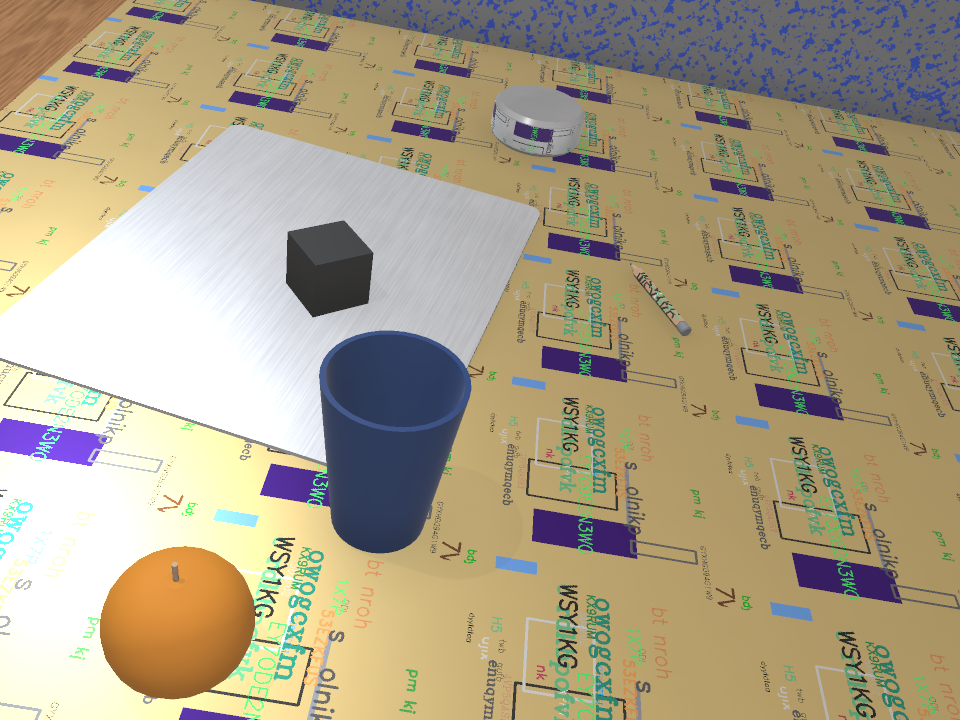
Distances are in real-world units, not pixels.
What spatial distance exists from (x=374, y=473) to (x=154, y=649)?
12.1cm

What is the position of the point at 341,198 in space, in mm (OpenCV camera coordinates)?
(-111, -129, 752)

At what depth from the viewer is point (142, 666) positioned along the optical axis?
1.250ft

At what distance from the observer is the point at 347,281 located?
628 millimetres

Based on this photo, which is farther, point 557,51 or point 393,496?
point 557,51

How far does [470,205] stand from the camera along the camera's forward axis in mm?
775

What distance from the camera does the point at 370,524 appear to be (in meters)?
0.47

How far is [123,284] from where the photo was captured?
0.63 metres

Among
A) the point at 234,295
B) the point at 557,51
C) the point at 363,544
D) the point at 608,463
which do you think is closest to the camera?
the point at 363,544

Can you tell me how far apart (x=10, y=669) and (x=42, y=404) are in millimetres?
171

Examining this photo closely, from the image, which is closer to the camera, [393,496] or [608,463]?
[393,496]

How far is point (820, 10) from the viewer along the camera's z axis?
3.290 ft

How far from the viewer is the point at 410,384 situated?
48.6cm

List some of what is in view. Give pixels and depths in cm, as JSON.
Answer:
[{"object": "cup", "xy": [383, 459], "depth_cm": 43.3}, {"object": "pencil", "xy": [661, 301], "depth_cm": 70.3}]

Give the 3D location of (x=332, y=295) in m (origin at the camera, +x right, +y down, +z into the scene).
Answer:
(-0.098, -0.043, 0.628)

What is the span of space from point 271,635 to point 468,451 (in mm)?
165

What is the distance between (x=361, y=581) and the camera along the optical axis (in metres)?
0.48

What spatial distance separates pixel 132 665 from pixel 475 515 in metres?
0.20
